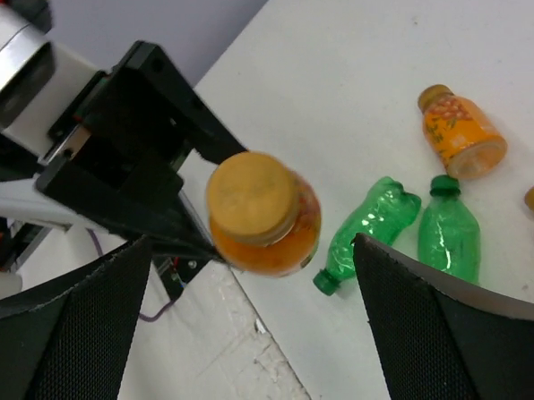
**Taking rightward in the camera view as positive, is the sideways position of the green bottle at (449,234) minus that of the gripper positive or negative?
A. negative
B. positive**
B

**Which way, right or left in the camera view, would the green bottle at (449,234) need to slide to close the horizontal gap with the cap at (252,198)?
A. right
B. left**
B

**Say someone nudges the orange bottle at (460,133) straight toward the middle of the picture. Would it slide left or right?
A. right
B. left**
B

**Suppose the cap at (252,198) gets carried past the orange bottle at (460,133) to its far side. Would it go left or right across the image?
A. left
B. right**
B

